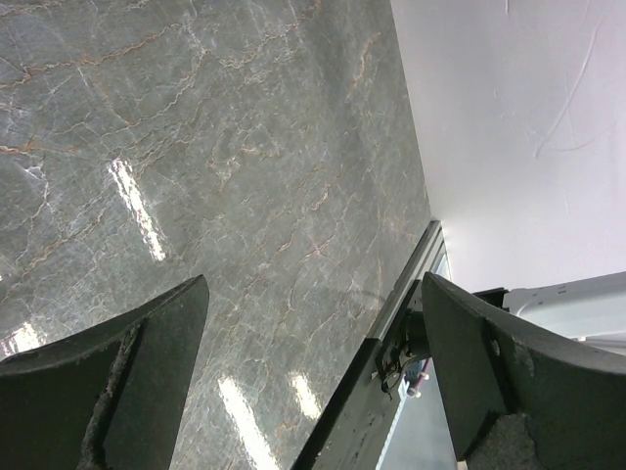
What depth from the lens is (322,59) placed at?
1.346 ft

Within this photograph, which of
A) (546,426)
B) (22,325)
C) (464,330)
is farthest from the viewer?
(22,325)

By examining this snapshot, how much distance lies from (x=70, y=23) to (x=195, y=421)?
0.234 m

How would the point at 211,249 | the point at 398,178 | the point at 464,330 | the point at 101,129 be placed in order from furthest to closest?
the point at 398,178 → the point at 211,249 → the point at 101,129 → the point at 464,330

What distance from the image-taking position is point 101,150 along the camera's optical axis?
0.658ft

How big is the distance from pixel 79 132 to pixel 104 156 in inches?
0.62

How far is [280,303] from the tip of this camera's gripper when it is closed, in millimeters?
180

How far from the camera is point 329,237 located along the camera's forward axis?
400 mm

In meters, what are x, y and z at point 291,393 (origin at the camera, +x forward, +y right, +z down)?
(0.328, -0.023, 0.135)

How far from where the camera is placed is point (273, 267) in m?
0.317

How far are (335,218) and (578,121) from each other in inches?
18.70

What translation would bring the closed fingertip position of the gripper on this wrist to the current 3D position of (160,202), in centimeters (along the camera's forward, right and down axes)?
(8.0, -9.3, -3.9)

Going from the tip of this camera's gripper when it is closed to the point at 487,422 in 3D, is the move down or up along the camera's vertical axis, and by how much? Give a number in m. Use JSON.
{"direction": "down", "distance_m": 0.026}

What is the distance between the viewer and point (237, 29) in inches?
11.68

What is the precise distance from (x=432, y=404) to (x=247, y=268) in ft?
1.727

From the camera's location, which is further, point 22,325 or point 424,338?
point 424,338

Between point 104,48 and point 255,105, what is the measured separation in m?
0.125

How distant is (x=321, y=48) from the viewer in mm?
410

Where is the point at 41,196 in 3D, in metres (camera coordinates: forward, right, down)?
(0.175, -0.128, -0.019)

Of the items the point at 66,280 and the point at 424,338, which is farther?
the point at 424,338

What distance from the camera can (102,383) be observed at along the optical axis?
0.252ft

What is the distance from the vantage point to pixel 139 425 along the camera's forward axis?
9.2 centimetres

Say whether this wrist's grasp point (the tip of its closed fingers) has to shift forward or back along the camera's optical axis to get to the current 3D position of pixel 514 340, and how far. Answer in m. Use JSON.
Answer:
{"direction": "back", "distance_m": 0.067}

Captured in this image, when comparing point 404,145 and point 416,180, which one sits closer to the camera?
point 404,145

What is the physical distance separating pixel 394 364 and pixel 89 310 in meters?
0.405

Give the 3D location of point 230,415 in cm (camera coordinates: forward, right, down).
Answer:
(26.6, -6.2, 12.5)

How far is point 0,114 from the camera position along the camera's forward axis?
0.538ft
